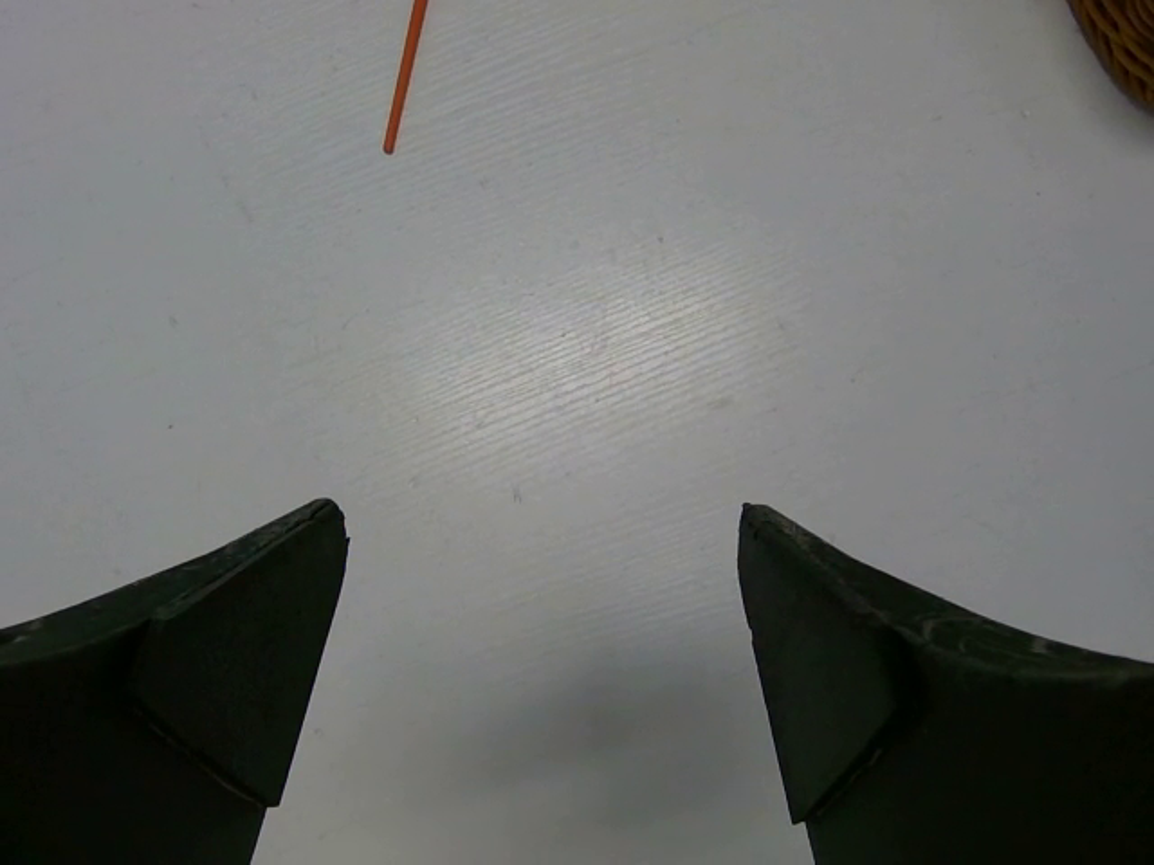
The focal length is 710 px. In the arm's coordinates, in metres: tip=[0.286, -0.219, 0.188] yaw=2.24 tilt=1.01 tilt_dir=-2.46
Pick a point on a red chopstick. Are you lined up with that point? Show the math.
Red chopstick: at (399, 100)
Where the gripper would land if lowered straight down: (565, 522)
Offset right in the image: about -0.083 m
Offset up in the image: about 0.208 m
Image right, in the arm's axes = (cos(yaw), sin(yaw)) = (cos(2.24), sin(2.24)) = (-0.620, 0.784)
Image up, in the arm's axes = (-sin(yaw), cos(yaw)) = (-0.784, -0.620)
Move = offset right * image right + offset up * image up = -0.083 * (-0.620, 0.784) + 0.208 * (-0.784, -0.620) = (-0.112, -0.194) m
Target = tip + move = (0.286, -0.219) + (-0.112, -0.194) = (0.174, -0.413) m
Distance to move = sqrt((-0.112)^2 + (-0.194)^2) = 0.224 m
Lined up (within 0.02 m)? 0.224 >= 0.02, so no
